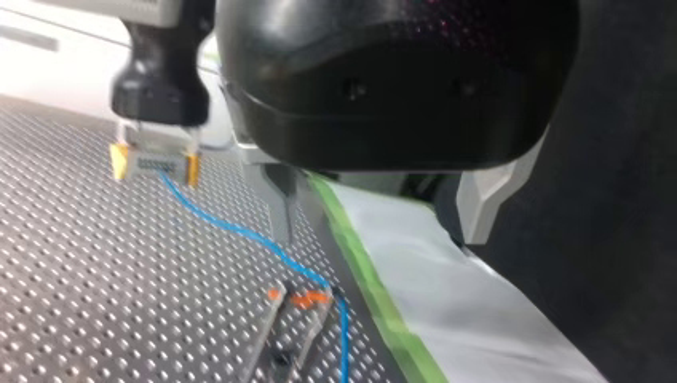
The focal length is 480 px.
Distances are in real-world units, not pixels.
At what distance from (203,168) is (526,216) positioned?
0.546 m

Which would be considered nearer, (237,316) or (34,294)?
(34,294)

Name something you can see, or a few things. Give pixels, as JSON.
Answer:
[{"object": "clip", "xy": [299, 297]}]

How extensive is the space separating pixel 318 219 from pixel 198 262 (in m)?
0.247

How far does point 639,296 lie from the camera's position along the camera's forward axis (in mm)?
660

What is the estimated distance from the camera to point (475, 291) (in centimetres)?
74.0

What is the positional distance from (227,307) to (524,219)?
577 millimetres

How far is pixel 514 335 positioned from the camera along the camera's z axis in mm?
646

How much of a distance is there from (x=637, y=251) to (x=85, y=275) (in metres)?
0.686

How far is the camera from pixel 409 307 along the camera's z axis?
59.6cm

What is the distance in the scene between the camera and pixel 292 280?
1.799 ft

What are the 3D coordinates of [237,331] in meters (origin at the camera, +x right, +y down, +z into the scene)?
(-0.096, 0.112, 0.437)

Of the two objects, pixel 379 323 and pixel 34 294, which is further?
pixel 379 323

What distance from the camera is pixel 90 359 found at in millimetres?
354

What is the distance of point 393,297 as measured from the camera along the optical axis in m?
0.602

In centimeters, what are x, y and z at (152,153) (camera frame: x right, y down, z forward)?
(-15.1, -4.2, 38.4)

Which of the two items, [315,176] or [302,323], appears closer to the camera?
[302,323]

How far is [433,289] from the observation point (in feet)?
2.230
